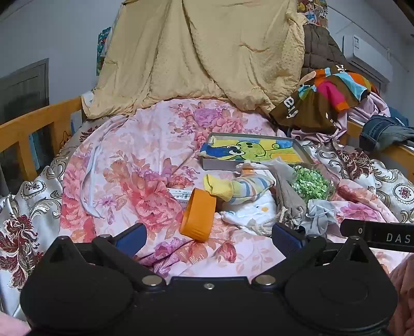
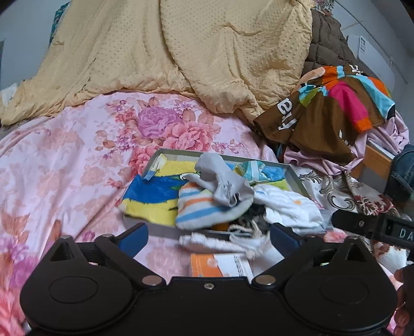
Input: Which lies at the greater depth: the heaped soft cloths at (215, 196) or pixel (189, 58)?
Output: pixel (189, 58)
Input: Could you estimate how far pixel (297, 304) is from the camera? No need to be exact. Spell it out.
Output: four centimetres
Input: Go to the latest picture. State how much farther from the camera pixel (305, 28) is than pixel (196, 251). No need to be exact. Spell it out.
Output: twenty-six centimetres
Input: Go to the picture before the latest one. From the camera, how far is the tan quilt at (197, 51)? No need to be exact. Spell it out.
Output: ninety-four centimetres
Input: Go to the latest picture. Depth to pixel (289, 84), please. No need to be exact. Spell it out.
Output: sixty centimetres
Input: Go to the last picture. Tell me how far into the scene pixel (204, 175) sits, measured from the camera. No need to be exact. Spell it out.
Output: thirty-four centimetres
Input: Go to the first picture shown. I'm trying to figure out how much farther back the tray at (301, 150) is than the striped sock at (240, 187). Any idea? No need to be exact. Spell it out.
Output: thirty-four centimetres
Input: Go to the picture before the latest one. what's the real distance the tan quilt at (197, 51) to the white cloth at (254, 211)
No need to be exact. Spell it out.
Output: one hundred centimetres
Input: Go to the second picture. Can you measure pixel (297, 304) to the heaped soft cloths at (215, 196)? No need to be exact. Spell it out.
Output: twenty-three centimetres
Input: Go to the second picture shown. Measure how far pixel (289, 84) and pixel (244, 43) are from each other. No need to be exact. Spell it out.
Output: thirty-three centimetres
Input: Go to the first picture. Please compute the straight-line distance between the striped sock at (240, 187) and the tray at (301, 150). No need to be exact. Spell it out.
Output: forty-six centimetres
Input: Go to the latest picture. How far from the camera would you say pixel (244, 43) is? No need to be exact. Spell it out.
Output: seventy-two centimetres
